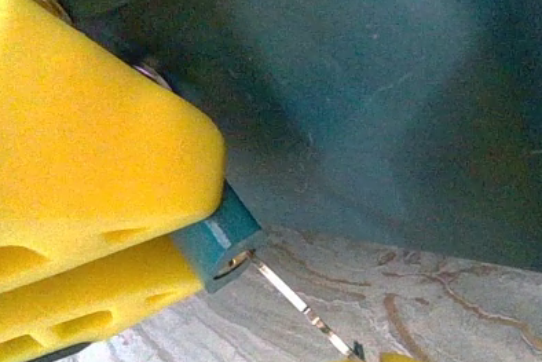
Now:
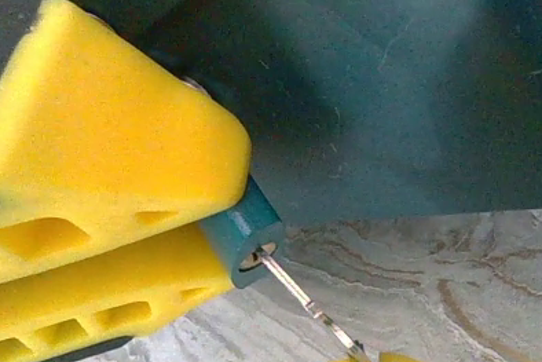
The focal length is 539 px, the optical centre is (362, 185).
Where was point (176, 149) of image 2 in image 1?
moved
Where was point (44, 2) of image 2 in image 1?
moved
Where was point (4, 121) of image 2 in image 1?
moved
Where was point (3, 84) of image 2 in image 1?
moved
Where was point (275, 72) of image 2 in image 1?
moved
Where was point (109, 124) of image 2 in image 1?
moved
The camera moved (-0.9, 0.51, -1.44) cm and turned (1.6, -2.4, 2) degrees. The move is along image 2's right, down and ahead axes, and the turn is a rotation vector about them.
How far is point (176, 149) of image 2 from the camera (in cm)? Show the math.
In image 1: it moved, so can't triangulate
Depth by eye ≈ 8.4 cm
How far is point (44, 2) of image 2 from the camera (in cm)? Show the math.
In image 1: it moved, so can't triangulate
Depth by eye ≈ 7.9 cm
